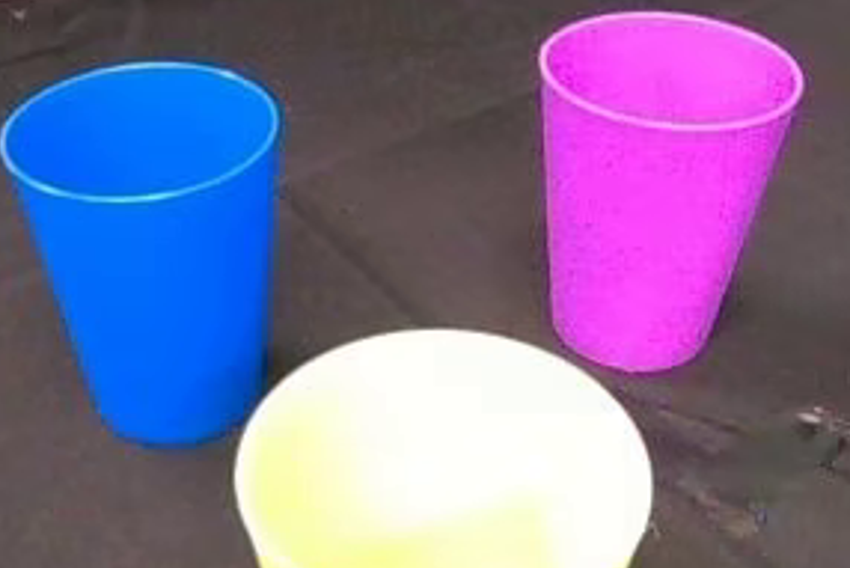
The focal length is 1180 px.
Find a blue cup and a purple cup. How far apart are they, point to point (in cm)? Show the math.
Blue cup: at (144, 165), depth ≈ 30.4 cm
Purple cup: at (652, 254), depth ≈ 28.8 cm
Difference in the image plane ≈ 13.0 cm
Depth difference = 30.4 - 28.8 = 1.6 cm
Total distance = √(difference in the image plane² + depth difference²) = √(13.0² + 1.6²) = 13.1 cm
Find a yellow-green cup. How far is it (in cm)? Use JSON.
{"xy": [441, 486], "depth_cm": 20.9}
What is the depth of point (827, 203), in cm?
38.4
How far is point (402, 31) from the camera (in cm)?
49.6
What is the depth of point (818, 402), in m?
0.31
